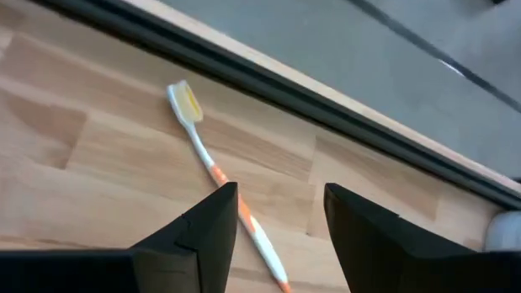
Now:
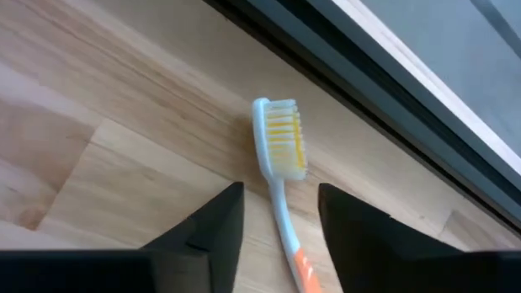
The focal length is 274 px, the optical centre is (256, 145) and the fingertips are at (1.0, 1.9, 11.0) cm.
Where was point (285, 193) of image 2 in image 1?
[196, 132]
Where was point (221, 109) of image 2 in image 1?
[151, 96]
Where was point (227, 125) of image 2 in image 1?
[156, 103]
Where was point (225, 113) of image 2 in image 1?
[153, 97]
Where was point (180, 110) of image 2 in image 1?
[129, 99]
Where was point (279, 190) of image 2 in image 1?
[193, 132]
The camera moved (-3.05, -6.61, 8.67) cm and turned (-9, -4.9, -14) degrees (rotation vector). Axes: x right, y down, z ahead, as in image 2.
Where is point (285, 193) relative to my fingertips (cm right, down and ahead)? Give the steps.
Same point in image 1: (196, 132)
Lens distortion: small
Without the rotation = (196, 132) rotated by (9, 4.9, 14) degrees = (229, 78)
Disparity in y = 78 − 193 = -115 px
Pixels from centre = 78 − 145 = -67 px
Depth = (focal length × move down − pixels from centre × move ahead) / disparity = (274 × (-6.61) − (-67) × 8.67) / (-115) = (-1811.14 − (-580.89)) / (-115) = -1230.25 / (-115) = 10.7 cm
Right of the camera = (x − centre x) × depth / focal length = (285 − 256) × 10.7 / 274 = 1.1 cm
Down from the camera = (y − centre y) × depth / focal length = (193 − 145) × 10.7 / 274 = 1.9 cm
From the fingertips = (right, down, depth) − fingertips = (1.1, 1.9, 10.7) − (1.0, 1.9, 11.0) = (0.1, 0.0, -0.3) cm
Would closing now pinch that exact spot? yes
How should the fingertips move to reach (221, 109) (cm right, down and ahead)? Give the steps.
Same point in image 1: (151, 96)
Lens distortion: small
Without the rotation = (151, 96) rotated by (9, 4.9, 14) degrees = (193, 30)
Disparity in y = 30 − 109 = -79 px
Pixels from centre = 30 − 145 = -115 px
Depth = (focal length × move down − pixels from centre × move ahead) / disparity = (274 × (-6.61) − (-115) × 8.67) / (-79) = (-1811.14 − (-997.05)) / (-79) = -814.09 / (-79) = 10.3 cm
Right of the camera = (x − centre x) × depth / focal length = (221 − 256) × 10.3 / 274 = -1.3 cm
Down from the camera = (y − centre y) × depth / focal length = (109 − 145) × 10.3 / 274 = -1.4 cm
From the fingertips = (right, down, depth) − fingertips = (-1.3, -1.4, 10.3) − (1.0, 1.9, 11.0) = (-2.3, -3.3, -0.7) cm
Would closing now pinch that exact spot? no
